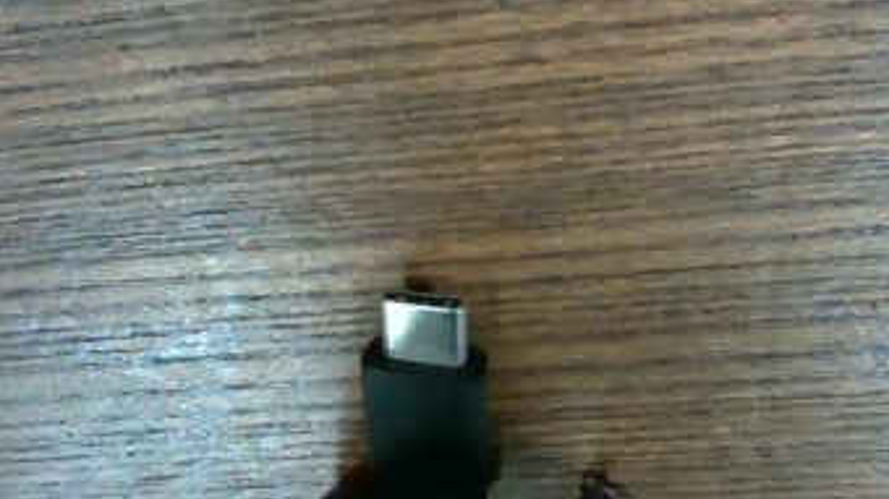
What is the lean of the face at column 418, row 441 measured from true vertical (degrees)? ~88 deg.
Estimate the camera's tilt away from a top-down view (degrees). ~28 deg.
